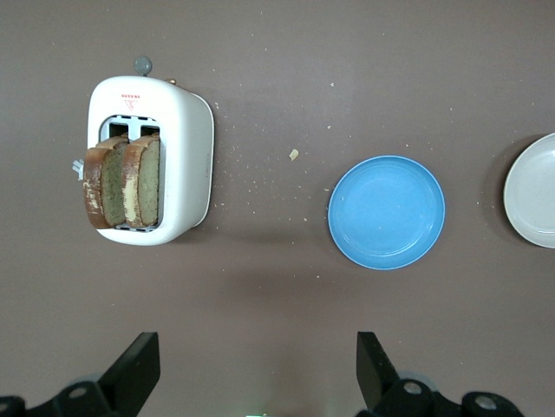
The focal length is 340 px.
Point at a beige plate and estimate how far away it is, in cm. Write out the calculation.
Location: (533, 192)
Endpoints: (528, 146), (528, 241)
Apparent size = 241 - 146 = 95 px
Physical size ≈ 16.1 cm
Distance = focal length × physical size / apparent size = 340 × 16.1 / 95 = 57.6 cm
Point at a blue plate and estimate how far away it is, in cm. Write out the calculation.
Location: (388, 211)
Endpoints: (327, 212), (445, 212)
Apparent size = 445 - 327 = 118 px
Physical size ≈ 20.1 cm
Distance = focal length × physical size / apparent size = 340 × 20.1 / 118 = 57.9 cm
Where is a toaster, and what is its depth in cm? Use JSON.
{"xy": [183, 156], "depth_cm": 44.0}
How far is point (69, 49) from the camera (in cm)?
56.6
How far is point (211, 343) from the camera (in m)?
0.656
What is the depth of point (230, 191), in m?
0.599
